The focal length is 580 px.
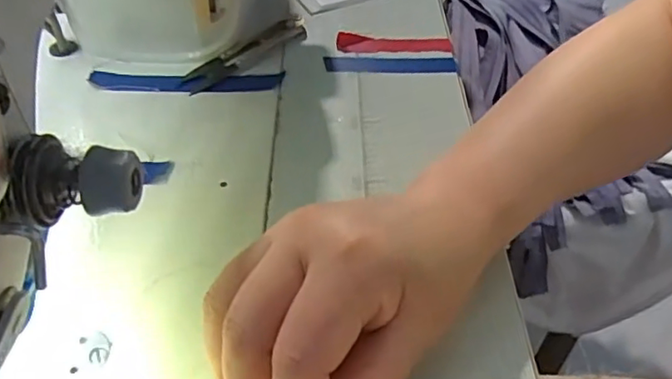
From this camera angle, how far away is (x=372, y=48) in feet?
1.334

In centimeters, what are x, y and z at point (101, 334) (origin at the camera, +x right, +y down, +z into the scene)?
(-10.2, 6.3, 25.9)

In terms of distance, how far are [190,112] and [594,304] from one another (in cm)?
55.0

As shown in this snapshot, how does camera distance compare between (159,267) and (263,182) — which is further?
(263,182)

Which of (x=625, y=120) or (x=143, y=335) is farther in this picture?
(x=625, y=120)

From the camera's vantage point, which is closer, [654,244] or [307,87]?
[307,87]

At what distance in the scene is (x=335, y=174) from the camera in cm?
32.5

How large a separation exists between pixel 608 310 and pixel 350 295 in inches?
24.22

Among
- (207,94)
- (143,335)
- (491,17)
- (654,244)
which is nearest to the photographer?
(143,335)

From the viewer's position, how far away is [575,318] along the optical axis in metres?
0.702

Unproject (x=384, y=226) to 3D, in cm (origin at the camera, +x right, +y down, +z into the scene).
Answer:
(1.8, 1.3, 21.0)

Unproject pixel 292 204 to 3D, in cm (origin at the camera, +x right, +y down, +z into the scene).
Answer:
(-2.3, 0.8, 31.1)

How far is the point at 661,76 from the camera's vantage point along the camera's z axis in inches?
11.70

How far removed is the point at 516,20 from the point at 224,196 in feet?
1.875

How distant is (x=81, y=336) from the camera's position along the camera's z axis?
25.8 centimetres

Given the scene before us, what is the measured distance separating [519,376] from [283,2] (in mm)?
323

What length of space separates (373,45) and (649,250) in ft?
1.443

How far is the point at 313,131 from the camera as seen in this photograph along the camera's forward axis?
0.349 meters

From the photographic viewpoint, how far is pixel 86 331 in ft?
0.852

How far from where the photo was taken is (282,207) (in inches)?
12.20

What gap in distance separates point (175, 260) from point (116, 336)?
43 millimetres

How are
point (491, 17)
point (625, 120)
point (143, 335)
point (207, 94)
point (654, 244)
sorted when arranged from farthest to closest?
point (491, 17) → point (654, 244) → point (207, 94) → point (625, 120) → point (143, 335)

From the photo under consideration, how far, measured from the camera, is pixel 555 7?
80.4 centimetres
